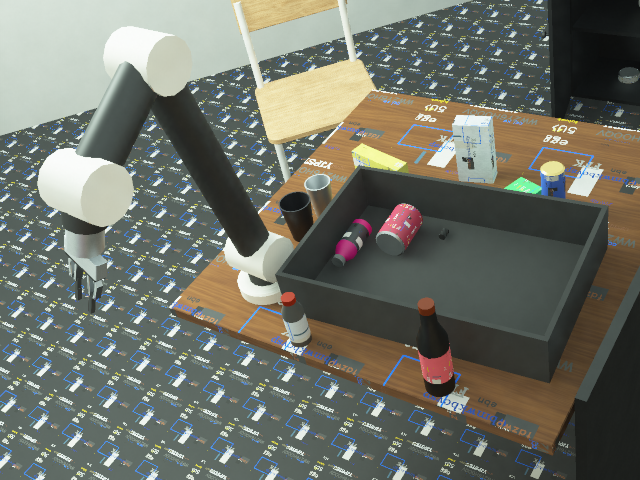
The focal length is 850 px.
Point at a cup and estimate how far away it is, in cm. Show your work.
Location: (297, 213)
Edges: (286, 221), (311, 209)
Span in the image = sqrt((311 - 286)^2 + (221 - 209)^2) = 28 px
Physical span: about 6.5 cm
Distance = focal length * physical span / span in the image = 850 * 6.5 / 28 = 197.3 cm
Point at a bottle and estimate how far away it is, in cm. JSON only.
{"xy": [351, 242], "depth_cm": 198.4}
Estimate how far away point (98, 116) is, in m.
1.44
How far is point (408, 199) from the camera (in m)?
2.06
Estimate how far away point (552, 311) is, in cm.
176.1
